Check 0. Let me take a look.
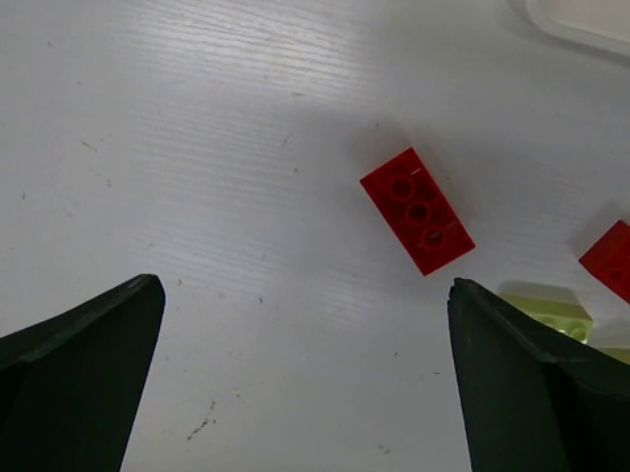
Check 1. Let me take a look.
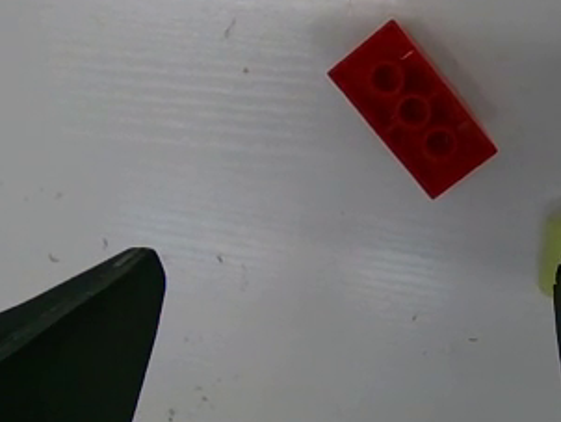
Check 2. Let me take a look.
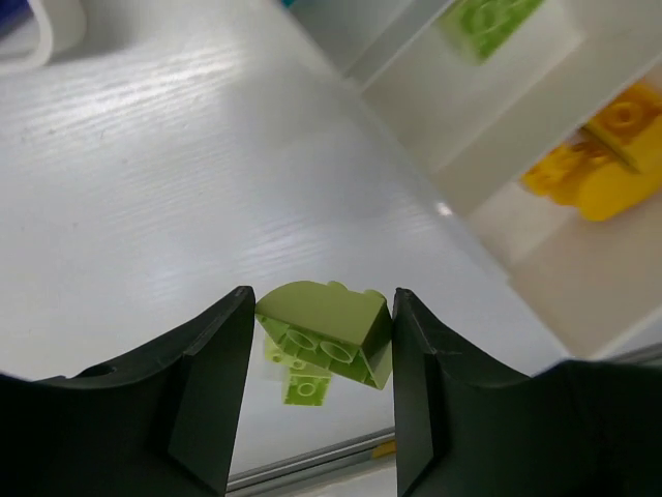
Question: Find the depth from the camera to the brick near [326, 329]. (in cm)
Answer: about 13.3 centimetres

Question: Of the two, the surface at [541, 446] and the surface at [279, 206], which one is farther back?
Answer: the surface at [279, 206]

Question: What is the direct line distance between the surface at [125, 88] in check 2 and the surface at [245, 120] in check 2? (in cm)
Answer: about 6.5 centimetres

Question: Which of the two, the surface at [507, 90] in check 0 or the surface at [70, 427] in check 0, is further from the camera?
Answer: the surface at [507, 90] in check 0

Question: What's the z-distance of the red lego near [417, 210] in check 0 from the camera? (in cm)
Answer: about 27.0 centimetres

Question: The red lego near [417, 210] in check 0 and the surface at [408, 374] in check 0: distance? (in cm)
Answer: about 11.4 centimetres

